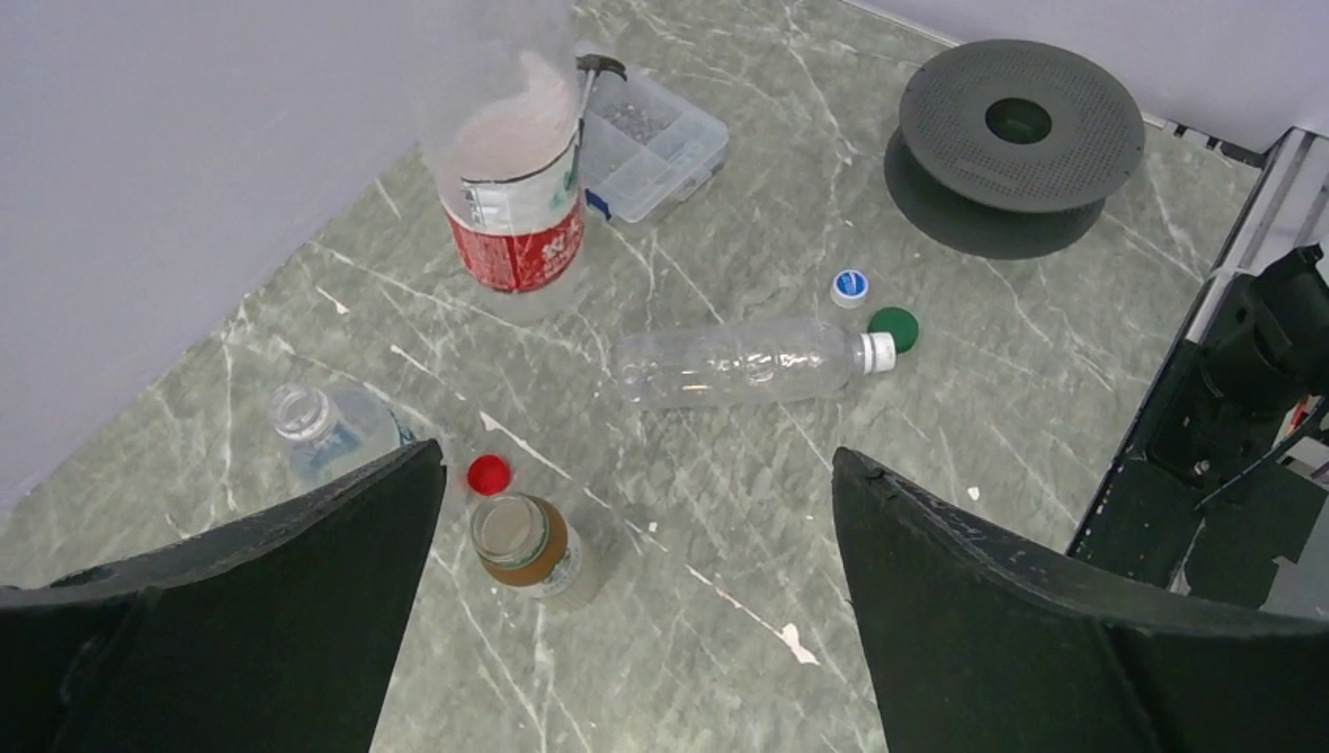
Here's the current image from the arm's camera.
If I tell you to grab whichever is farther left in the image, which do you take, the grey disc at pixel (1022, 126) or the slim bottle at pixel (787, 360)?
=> the slim bottle
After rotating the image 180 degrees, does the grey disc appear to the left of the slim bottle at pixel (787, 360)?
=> yes
